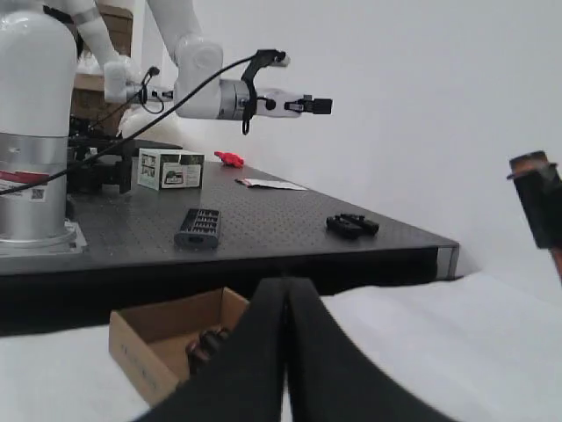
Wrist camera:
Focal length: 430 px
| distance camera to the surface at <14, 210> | 555 mm. |
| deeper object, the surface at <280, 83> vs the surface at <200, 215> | The surface at <280, 83>. |
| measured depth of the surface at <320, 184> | 1343 mm. |
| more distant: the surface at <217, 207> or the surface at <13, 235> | The surface at <217, 207>. |
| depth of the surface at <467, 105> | 902 mm. |
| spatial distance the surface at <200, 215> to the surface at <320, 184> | 623 mm. |
